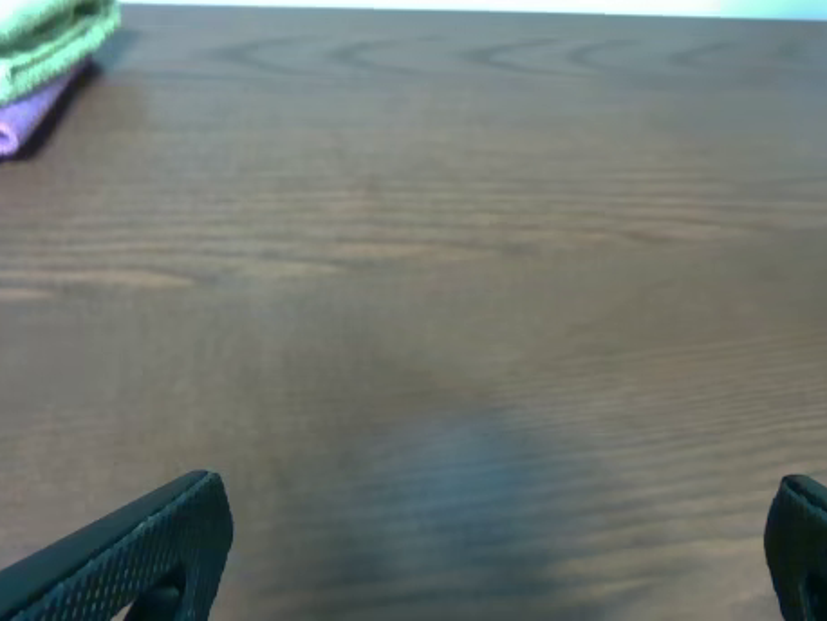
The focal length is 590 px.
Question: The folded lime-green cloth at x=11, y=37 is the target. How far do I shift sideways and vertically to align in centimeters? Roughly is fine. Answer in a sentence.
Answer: Getting the TCP in line with the folded lime-green cloth at x=11, y=37 takes 28 centimetres left and 6 centimetres up.

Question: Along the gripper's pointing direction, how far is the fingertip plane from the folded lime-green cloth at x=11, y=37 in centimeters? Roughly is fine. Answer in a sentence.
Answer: The folded lime-green cloth at x=11, y=37 lies ahead of the gripper tips, along the gripper axis, by 30 centimetres.

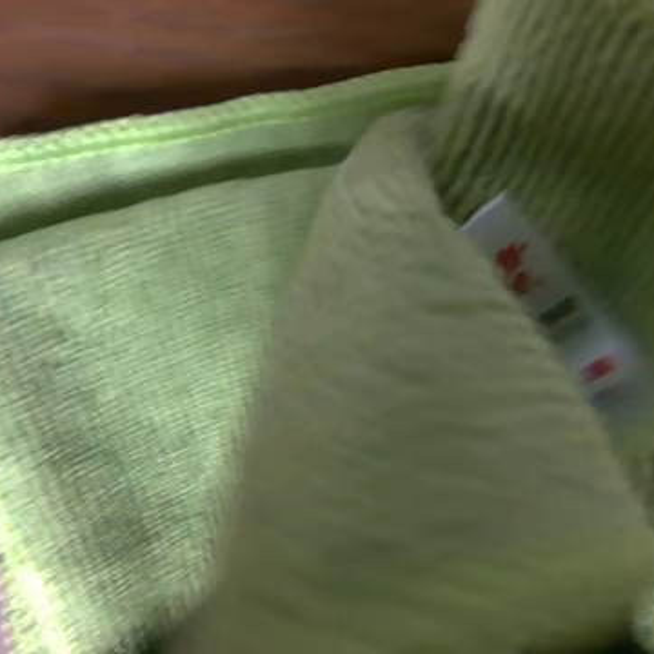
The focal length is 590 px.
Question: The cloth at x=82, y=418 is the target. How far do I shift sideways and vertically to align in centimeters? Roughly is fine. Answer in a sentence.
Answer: Getting the TCP in line with the cloth at x=82, y=418 takes 5 centimetres left and 1 centimetre up.

